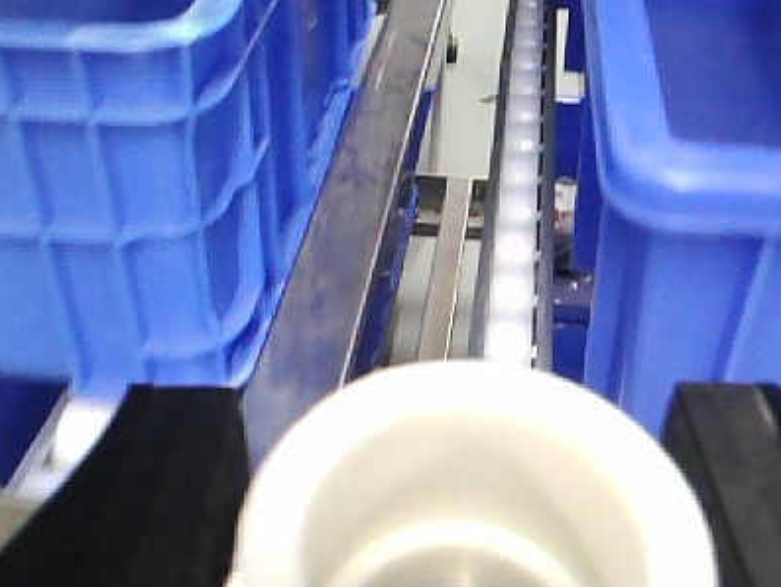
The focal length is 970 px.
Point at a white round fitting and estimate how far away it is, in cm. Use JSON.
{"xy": [488, 481], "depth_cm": 10.9}
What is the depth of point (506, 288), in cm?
47.4
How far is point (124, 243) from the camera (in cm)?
35.8
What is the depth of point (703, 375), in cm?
28.9
